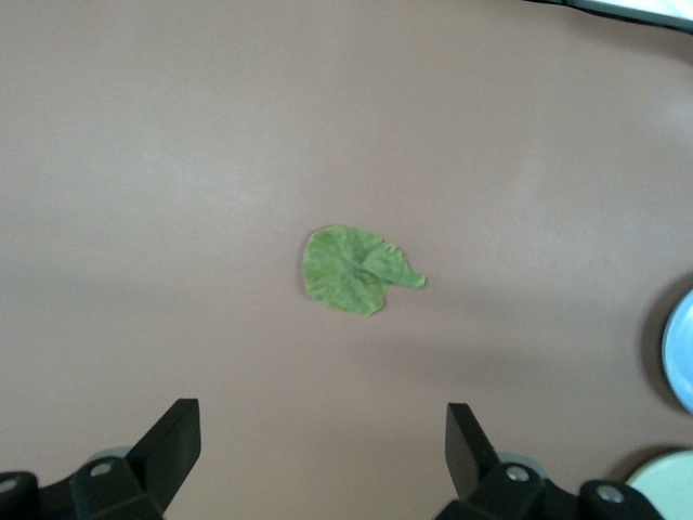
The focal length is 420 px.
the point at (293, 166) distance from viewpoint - 50.5 centimetres
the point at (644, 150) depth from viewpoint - 51.5 centimetres
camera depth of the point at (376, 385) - 52.6 centimetres
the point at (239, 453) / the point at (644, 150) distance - 63.2 centimetres
